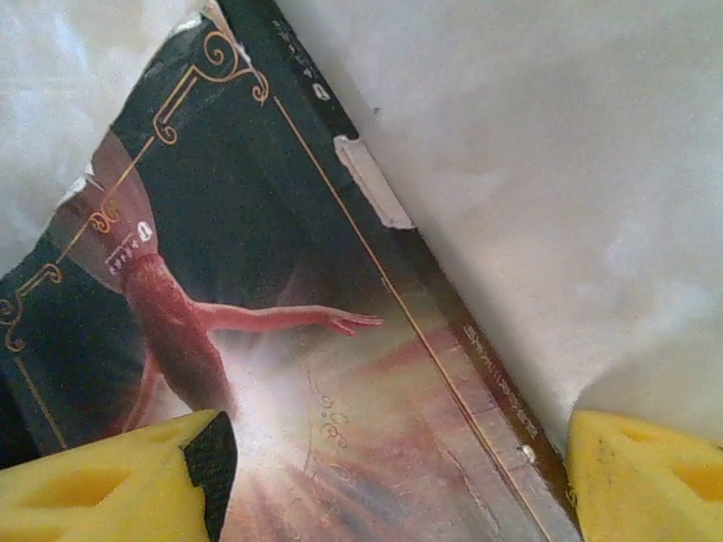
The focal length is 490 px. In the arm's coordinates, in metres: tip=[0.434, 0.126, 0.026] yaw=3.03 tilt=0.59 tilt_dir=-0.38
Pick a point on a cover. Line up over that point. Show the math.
Cover: pixel (310, 369)
Going straight down, the gripper lands at: (412, 421)
Gap right in the picture ≈ -0.025 m
Gap up in the picture ≈ 0.004 m
Picture right, in the arm's axes = (cos(yaw), sin(yaw)) = (cos(3.03), sin(3.03)) = (-0.994, 0.111)
Picture up, in the arm's axes = (-sin(yaw), cos(yaw)) = (-0.111, -0.994)
Move = gap right × picture right + gap up × picture up = -0.025 × (-0.994, 0.111) + 0.004 × (-0.111, -0.994) = (0.024, -0.007) m
New position = tip + move = (0.434, 0.126) + (0.024, -0.007) = (0.458, 0.119) m
Distance to move = √(0.024² + (-0.007)²) = 0.025 m
Already lined up (within 0.02 m)? 0.025 ≥ 0.02, so no
